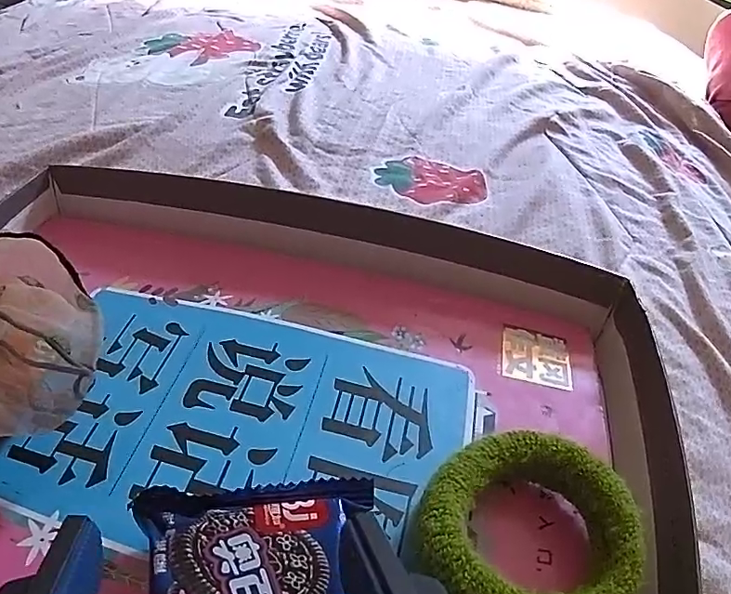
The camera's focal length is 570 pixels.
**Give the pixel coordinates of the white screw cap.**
Not in this picture

**Estimate the extra distance from the camera to the spot at (x=321, y=129) compared with the shallow pink box tray at (x=631, y=326). [centimeters] No need to be exact.**
15

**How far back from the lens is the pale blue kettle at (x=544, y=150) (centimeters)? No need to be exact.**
Pale blue kettle not visible

**Tell me the distance from the viewpoint to the spot at (x=411, y=422). [centimeters] No need to be exact.**
20

